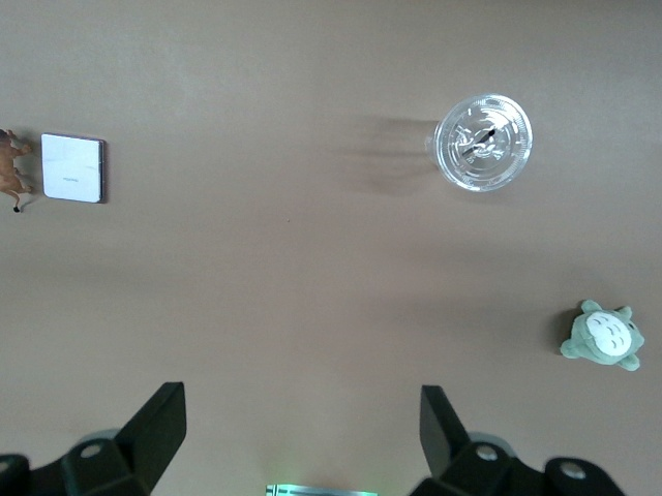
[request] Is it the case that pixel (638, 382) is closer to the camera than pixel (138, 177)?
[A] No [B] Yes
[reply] [A] No
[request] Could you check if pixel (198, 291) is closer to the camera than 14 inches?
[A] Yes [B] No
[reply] [B] No
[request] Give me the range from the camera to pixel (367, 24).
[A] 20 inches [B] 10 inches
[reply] [A] 20 inches
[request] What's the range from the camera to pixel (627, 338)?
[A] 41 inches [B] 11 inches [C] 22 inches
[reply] [C] 22 inches
